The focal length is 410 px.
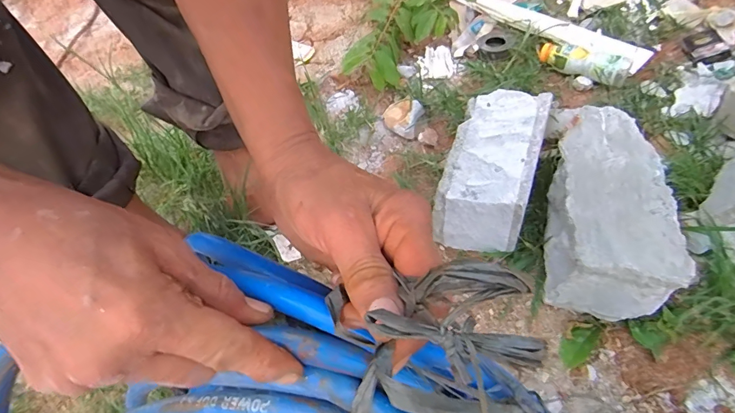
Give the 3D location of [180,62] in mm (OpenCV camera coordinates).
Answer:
(-235, -180, 515)

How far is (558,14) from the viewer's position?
107.4 centimetres

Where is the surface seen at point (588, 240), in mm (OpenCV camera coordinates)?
(284, 43, 527)

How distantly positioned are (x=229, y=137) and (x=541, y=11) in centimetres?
89.4

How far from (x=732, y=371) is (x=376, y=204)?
63.8 centimetres

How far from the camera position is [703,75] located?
88.5 cm

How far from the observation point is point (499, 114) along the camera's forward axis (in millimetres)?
698

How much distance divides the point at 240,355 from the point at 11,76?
420 millimetres

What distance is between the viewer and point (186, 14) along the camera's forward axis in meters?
0.263

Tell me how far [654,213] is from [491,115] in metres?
0.280

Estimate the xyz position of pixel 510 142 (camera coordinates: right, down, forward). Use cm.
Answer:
(23.0, -10.3, 66.1)

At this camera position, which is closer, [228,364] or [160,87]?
[228,364]

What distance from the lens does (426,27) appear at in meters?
0.928

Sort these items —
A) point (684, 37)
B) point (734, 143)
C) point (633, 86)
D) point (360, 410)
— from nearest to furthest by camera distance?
point (360, 410), point (734, 143), point (633, 86), point (684, 37)

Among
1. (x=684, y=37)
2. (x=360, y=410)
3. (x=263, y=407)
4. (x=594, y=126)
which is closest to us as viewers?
(x=360, y=410)

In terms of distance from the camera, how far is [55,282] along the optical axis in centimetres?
17.0

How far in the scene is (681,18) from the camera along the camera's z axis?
1.015 m

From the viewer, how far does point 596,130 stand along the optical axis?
2.212ft

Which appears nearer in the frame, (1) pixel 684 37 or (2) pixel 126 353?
(2) pixel 126 353

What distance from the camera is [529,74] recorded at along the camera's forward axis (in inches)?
36.68

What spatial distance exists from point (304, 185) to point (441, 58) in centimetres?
88.3

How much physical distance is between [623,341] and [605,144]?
0.978 feet

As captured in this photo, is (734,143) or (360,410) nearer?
(360,410)
